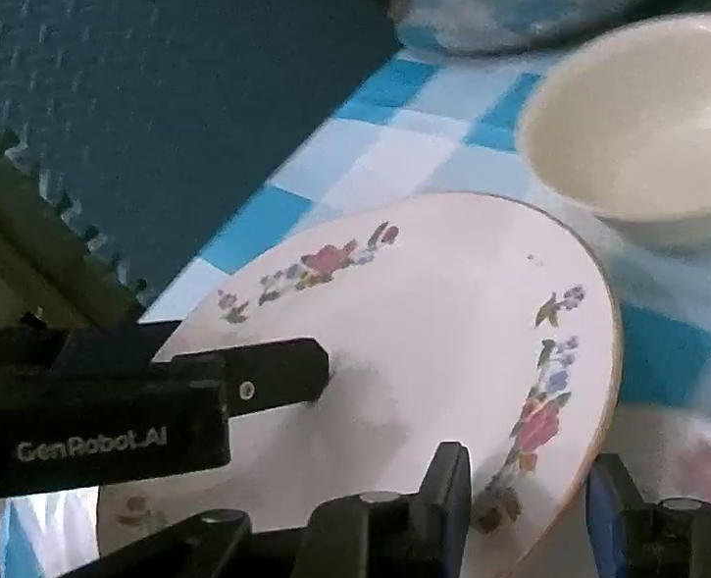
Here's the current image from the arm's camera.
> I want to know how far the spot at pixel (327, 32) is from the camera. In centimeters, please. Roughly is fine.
85 centimeters.
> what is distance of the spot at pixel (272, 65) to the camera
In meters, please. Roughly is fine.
0.81 meters.
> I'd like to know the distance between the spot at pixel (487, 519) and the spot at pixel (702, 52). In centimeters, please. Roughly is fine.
21 centimeters.
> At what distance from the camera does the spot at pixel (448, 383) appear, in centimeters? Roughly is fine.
19 centimeters.
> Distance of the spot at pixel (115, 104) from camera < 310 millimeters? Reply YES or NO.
NO.
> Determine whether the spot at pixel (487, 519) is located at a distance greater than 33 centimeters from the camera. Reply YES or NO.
NO.
